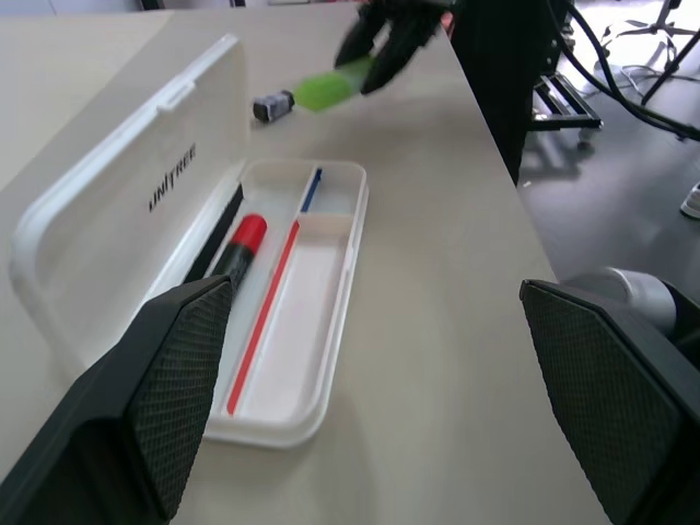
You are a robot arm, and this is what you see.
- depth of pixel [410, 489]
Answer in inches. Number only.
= 6
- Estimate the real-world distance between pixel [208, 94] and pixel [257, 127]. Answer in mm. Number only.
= 143
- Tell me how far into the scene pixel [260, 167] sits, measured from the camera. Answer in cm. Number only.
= 28
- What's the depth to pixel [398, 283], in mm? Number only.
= 225
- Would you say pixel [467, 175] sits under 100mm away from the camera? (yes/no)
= No
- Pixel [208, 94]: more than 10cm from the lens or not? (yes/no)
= Yes
